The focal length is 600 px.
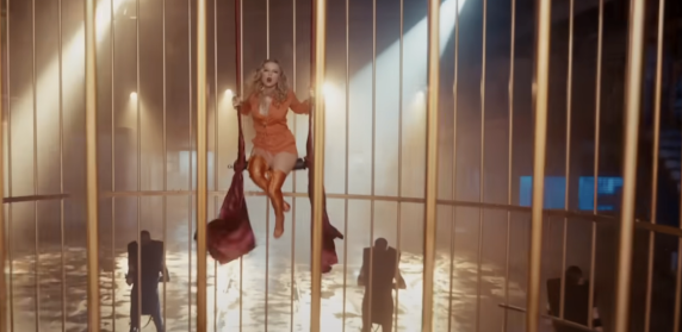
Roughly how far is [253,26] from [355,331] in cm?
778

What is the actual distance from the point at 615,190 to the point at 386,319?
180 inches

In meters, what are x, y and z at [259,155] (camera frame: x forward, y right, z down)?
(2.80, -0.39, -0.05)

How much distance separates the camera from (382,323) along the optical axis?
396 cm

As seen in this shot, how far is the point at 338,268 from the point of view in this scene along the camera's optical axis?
26.7ft

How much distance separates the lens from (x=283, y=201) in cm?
293

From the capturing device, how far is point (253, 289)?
6837 mm

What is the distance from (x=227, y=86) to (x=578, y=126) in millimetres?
6732

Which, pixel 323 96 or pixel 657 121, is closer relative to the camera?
pixel 323 96

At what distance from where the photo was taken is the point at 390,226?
1164cm

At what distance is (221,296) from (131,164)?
7089mm

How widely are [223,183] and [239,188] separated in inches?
376

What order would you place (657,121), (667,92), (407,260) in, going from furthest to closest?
(407,260)
(667,92)
(657,121)

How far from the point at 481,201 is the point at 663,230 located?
844mm

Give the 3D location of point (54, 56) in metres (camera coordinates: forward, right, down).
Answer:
(11.00, -5.59, -2.15)

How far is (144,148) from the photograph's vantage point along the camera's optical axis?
41.1 ft

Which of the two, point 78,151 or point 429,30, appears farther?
point 78,151

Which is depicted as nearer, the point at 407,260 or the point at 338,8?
the point at 407,260

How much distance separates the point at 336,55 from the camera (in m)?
11.4

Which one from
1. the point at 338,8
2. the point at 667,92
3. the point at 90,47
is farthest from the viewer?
the point at 338,8

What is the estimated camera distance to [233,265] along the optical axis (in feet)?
25.5

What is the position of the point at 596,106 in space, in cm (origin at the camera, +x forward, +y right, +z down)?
(264, 105, -25)

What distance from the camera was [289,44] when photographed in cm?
1196
